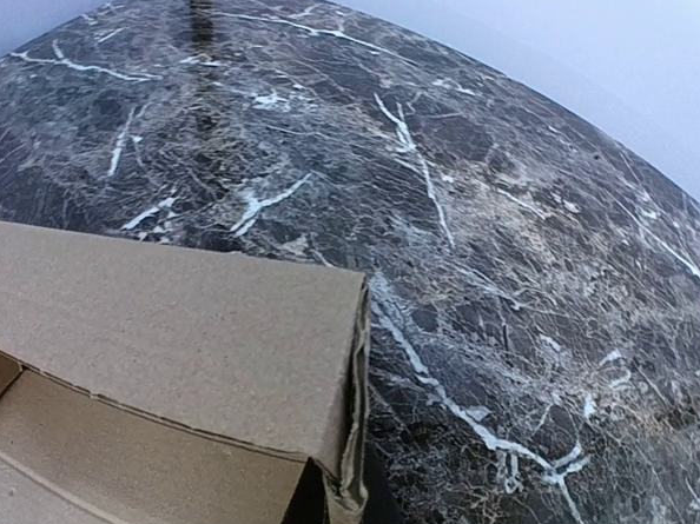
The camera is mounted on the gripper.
(1) In this picture, how far from the camera is the point at <384, 325>, in centimetres?
Solution: ~21.4 cm
(2) Of the two, the point at <160, 229> and the point at <264, 397>, which is closest to the camera?
Solution: The point at <264, 397>
(3) hey which is further back, the point at <308, 57> or the point at <589, 330>
Solution: The point at <308, 57>
(4) Give me the range from the camera to the point at <175, 291>. (Unit: centimetres)
Solution: ~8.2 cm
(5) How far away from the viewer does the point at <206, 47> sit, in centimetres?
Solution: ~36.1 cm
(6) For the log: distance between the point at <175, 291> and the point at <589, 330>, in centimetres?
Solution: ~24.6 cm
